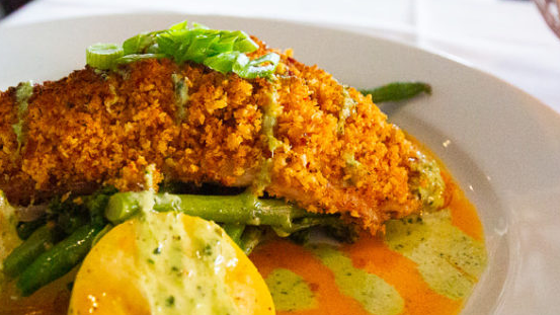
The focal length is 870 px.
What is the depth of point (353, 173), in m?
0.270
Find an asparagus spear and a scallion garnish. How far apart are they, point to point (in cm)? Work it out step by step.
Asparagus spear: at (221, 209), depth ≈ 25.7 cm
Scallion garnish: at (187, 50), depth ≈ 26.6 cm
Offset in the image plane ≈ 4.9 cm
Depth offset = 26.6 − 25.7 = 0.9 cm
Distance = √(offset in the image plane² + depth offset²) = √(4.9² + 0.9²) = 5.0 cm
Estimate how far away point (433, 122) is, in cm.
31.1
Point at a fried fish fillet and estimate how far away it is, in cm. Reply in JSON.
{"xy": [158, 141], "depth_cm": 26.1}
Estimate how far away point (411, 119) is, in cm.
31.5
